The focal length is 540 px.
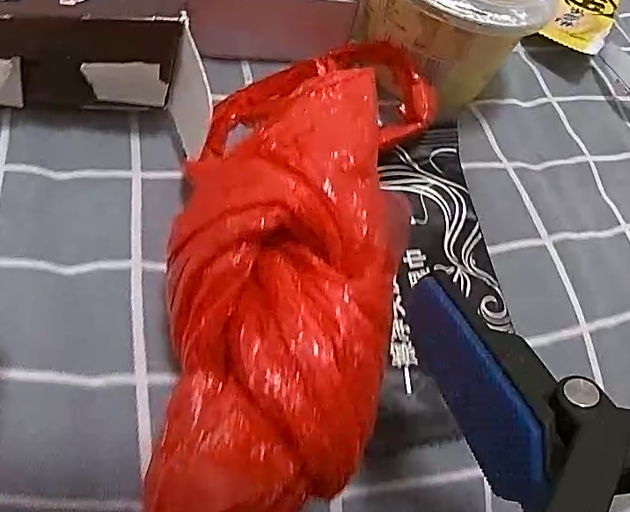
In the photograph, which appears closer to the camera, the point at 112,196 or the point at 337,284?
the point at 337,284

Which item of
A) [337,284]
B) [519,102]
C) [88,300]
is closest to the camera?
[337,284]

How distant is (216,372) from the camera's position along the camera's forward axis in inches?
4.61

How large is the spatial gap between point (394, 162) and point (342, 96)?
6.6cm

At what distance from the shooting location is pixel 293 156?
0.126 meters

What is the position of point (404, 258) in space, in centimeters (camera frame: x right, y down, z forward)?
(3.0, 0.1, 18.0)

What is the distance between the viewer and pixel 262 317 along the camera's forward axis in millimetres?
116

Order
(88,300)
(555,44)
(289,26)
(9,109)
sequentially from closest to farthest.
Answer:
(88,300), (9,109), (289,26), (555,44)

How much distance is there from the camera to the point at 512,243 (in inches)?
7.56

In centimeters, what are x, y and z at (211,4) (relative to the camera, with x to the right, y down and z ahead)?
(-3.7, -9.5, 18.7)

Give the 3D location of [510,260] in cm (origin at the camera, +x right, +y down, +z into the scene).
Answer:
(7.1, 0.4, 18.7)

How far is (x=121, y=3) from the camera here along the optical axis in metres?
0.150

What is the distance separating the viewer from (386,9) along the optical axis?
186mm

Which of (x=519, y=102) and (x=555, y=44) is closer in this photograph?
(x=519, y=102)

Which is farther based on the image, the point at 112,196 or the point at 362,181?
the point at 112,196

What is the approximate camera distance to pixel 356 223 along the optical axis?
0.125m

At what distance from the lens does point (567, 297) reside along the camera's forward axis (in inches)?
7.18

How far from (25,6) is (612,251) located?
0.772 ft

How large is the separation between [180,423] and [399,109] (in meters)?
0.138

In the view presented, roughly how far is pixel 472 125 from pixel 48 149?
0.171m

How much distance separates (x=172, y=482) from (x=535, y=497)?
0.226 feet

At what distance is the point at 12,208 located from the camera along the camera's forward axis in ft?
0.514

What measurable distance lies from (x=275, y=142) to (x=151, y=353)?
0.228 ft
